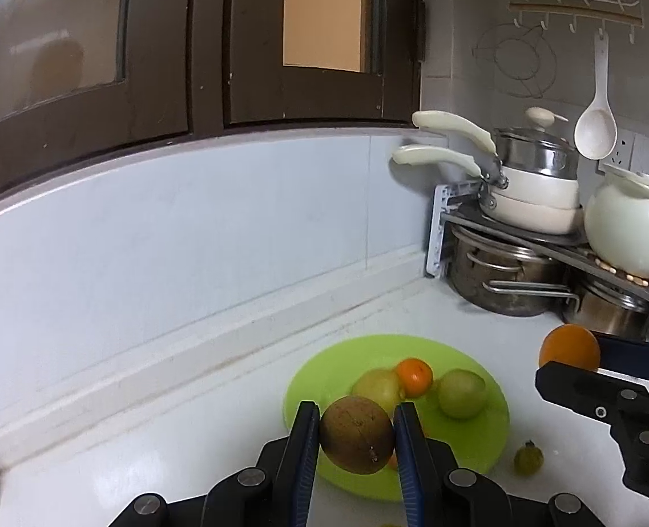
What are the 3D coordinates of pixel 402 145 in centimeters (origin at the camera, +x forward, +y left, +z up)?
(49.8, -11.2, 18.1)

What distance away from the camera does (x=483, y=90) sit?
0.519m

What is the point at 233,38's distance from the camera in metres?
0.357

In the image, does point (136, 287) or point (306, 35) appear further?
point (306, 35)

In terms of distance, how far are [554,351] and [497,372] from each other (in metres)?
0.274

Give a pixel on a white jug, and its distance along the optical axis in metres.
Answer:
[633,232], 0.304 metres

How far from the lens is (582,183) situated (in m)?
0.500

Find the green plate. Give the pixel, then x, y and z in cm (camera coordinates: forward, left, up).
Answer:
[314,386], at (34.3, 1.1, -12.5)

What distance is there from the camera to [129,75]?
304 millimetres

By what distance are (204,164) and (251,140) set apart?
2.44 inches

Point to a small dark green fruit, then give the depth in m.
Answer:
[528, 457], 0.231 m

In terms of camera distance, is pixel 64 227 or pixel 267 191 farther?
pixel 267 191

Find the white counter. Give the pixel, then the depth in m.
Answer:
(142, 466), 0.261 m

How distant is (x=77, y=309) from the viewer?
0.934 ft

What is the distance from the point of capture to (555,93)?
1.469 feet

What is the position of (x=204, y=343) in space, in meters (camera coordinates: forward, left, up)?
(0.376, 0.138, -0.086)

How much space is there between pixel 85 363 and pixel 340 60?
0.523 meters

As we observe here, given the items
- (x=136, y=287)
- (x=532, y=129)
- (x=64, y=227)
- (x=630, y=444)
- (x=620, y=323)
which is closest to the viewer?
(x=630, y=444)

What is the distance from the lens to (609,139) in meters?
0.364

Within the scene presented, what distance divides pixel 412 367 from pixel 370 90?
0.422 m

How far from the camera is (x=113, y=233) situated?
0.962 feet
